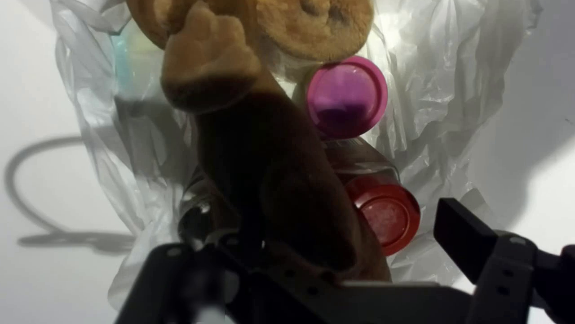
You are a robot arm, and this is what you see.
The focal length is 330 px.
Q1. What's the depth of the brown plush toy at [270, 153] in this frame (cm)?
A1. Roughly 13.9 cm.

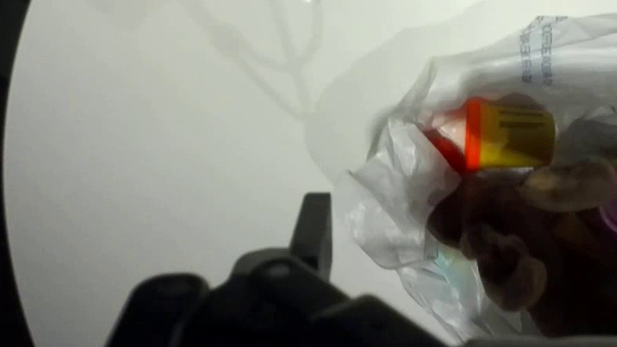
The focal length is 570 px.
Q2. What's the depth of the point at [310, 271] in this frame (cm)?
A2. Roughly 11.7 cm.

